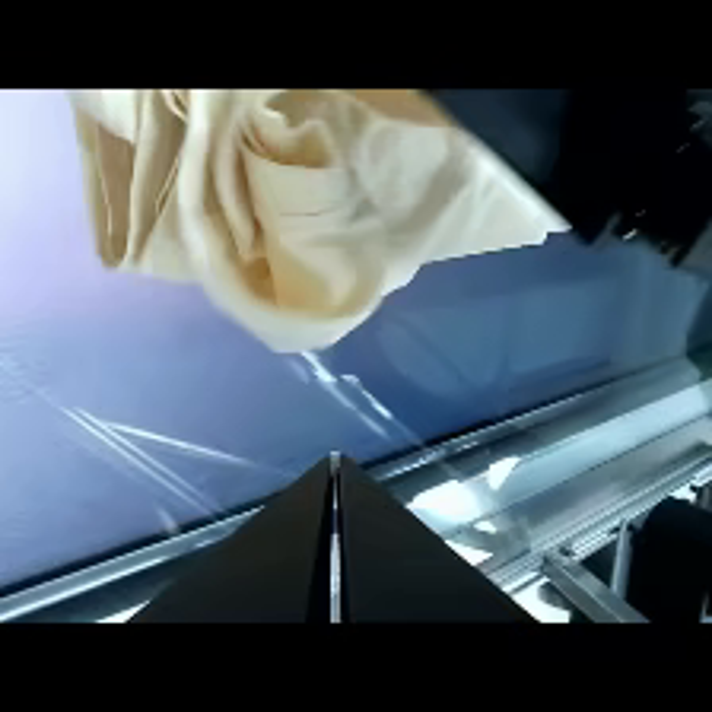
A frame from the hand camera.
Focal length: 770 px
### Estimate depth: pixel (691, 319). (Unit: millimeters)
Estimated at 756 millimetres.

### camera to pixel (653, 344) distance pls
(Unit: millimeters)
I'd say 718 millimetres.

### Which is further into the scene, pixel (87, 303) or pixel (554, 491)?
My answer is pixel (554, 491).

